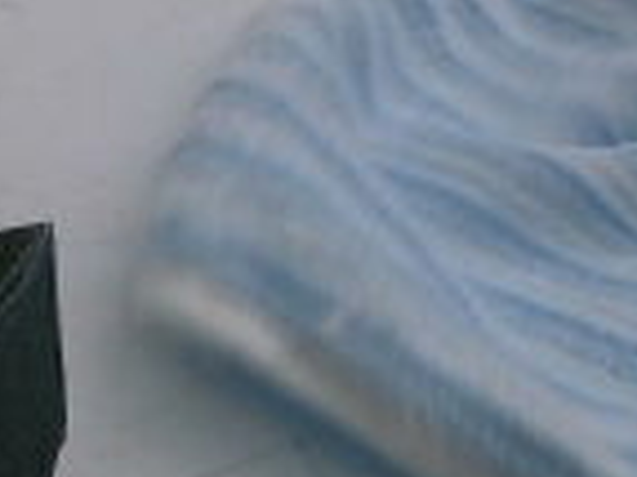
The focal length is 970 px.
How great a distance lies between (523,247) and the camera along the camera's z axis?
0.18 meters

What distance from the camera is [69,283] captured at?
7.37 inches

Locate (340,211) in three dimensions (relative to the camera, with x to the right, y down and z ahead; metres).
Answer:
(0.004, -0.005, 0.165)

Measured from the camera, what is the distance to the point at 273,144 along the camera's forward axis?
6.77 inches

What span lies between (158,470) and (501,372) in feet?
0.19

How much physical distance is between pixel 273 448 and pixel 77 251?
0.193 feet

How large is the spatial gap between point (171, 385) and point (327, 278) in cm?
4.0

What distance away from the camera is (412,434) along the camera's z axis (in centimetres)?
15.5

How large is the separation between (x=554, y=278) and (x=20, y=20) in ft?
0.50

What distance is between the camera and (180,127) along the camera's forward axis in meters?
0.23

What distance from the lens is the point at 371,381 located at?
5.86 inches

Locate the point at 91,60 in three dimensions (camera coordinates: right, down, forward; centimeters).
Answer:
(-5.8, -4.5, 24.3)

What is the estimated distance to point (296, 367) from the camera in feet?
0.51

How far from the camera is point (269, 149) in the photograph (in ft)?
0.56

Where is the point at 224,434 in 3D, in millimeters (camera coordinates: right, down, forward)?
(-17, 34, 169)

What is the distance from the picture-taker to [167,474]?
0.529 feet
